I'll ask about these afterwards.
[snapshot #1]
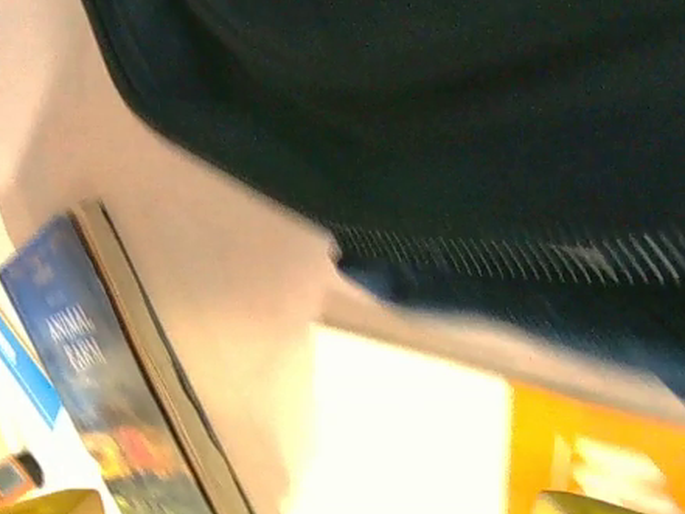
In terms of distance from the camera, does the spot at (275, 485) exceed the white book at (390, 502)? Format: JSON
{"value": true}
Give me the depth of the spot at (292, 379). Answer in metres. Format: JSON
{"value_m": 0.250}
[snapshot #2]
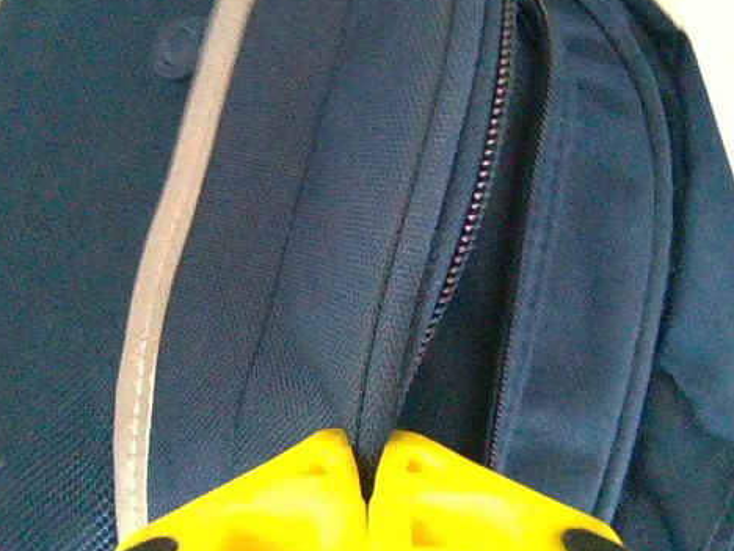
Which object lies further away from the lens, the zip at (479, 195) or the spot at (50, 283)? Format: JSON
{"value": "spot at (50, 283)"}
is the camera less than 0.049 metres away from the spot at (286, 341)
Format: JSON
{"value": false}
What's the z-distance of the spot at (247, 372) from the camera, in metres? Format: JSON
{"value_m": 0.122}
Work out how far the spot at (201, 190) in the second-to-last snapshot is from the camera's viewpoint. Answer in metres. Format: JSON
{"value_m": 0.245}
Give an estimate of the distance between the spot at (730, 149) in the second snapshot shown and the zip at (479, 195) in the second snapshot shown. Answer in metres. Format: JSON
{"value_m": 0.179}
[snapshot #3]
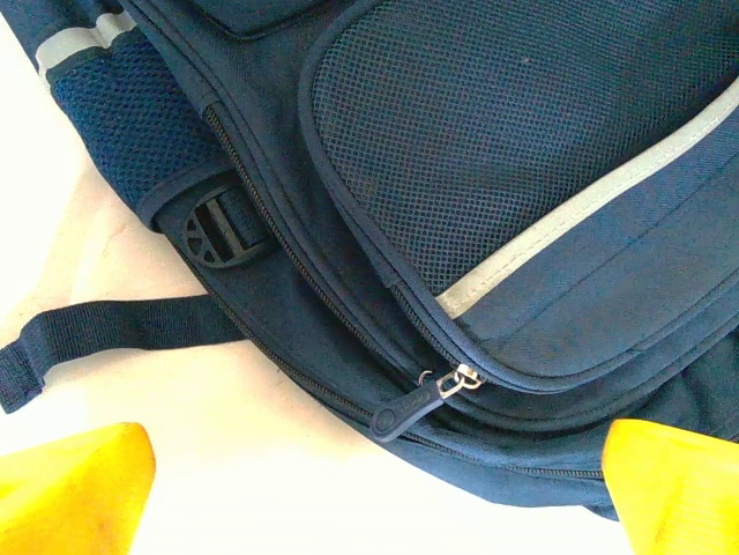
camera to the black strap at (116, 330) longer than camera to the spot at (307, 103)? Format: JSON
{"value": true}
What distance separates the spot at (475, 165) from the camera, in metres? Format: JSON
{"value_m": 0.158}
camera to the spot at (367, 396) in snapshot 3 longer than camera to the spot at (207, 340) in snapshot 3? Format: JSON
{"value": false}
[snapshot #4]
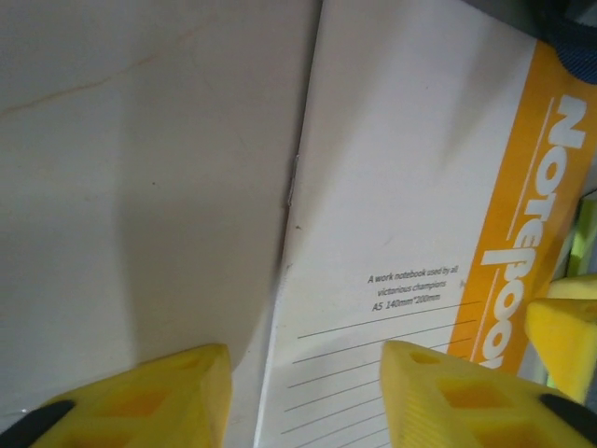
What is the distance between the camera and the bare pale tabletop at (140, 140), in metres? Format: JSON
{"value_m": 0.066}
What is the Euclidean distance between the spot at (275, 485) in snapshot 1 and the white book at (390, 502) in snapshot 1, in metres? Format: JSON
{"value_m": 0.073}
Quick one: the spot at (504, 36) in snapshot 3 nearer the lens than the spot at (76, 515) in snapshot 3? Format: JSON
{"value": false}
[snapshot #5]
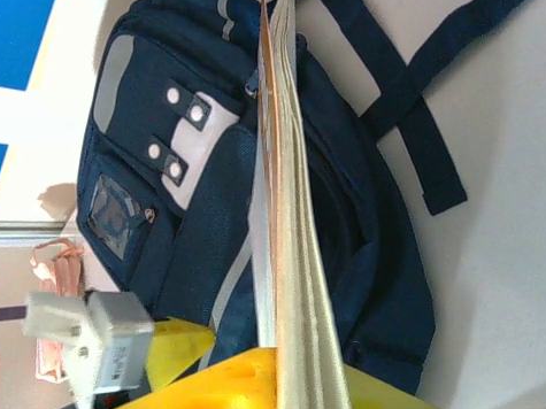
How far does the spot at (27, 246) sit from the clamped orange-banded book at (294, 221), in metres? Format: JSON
{"value_m": 0.972}
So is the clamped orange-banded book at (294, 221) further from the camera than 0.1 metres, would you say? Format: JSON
{"value": false}
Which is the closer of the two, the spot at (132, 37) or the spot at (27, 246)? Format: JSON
{"value": "spot at (132, 37)"}
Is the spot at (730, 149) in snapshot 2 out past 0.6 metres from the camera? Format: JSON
{"value": false}
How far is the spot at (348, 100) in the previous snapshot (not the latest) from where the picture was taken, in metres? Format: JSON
{"value_m": 0.085}
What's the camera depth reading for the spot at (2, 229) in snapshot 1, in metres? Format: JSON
{"value_m": 0.387}
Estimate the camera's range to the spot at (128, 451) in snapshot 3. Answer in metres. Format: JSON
{"value_m": 0.086}
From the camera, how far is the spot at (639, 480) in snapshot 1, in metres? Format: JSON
{"value_m": 0.169}
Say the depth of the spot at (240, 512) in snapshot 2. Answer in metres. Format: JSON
{"value_m": 0.072}
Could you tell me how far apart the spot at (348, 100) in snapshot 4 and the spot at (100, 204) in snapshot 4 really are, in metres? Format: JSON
{"value_m": 0.057}
